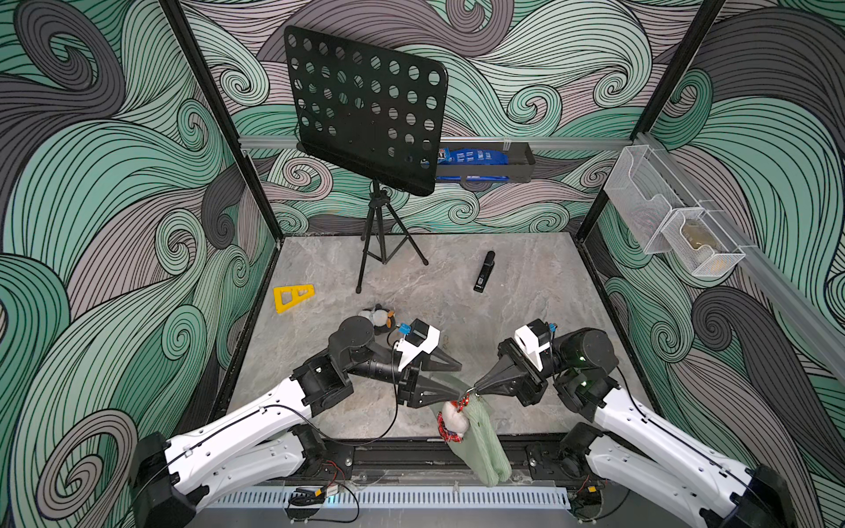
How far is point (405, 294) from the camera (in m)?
1.061
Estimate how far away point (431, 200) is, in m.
1.163
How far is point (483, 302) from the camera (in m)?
1.039
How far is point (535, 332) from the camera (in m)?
0.487
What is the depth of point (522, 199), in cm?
115.6
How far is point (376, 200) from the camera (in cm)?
91.3
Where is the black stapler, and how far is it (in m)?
(489, 261), 1.086 m
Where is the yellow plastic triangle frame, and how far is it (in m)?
(288, 297), 1.037 m
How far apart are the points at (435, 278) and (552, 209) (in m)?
0.517
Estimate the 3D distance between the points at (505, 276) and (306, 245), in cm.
73.7
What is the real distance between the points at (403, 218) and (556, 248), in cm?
58.1
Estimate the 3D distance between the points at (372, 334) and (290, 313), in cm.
63.4
